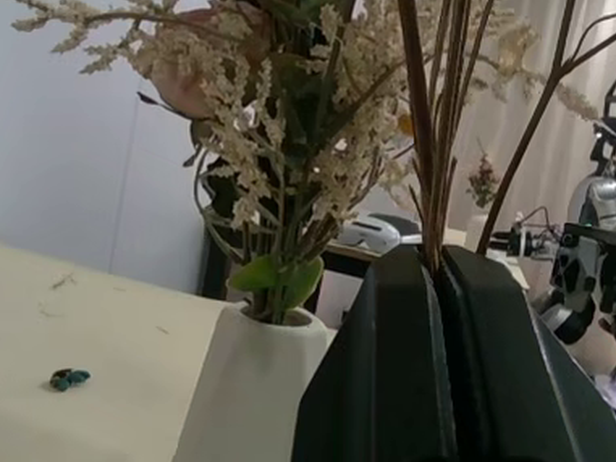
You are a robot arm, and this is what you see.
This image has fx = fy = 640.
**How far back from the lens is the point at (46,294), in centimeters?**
I'd estimate 71.0 centimeters.

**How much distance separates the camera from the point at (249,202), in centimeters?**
About 21.7 centimeters.

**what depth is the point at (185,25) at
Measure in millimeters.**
Estimated at 200 millimeters.

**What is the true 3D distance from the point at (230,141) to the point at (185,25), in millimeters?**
About 38 millimeters apart.

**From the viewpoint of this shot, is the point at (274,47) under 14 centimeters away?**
No.

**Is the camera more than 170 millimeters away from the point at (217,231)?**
Yes.

